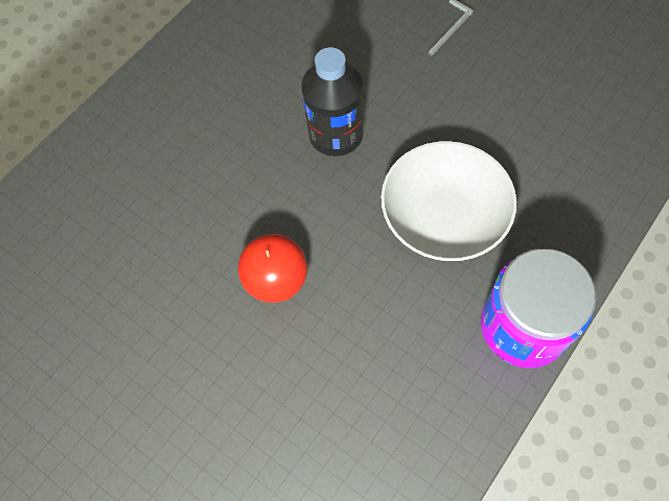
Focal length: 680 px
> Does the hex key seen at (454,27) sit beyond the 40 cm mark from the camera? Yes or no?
Yes
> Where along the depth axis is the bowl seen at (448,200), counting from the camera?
74.3 cm
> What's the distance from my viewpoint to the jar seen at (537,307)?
58.5 cm
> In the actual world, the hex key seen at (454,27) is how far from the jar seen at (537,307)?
41.0 cm
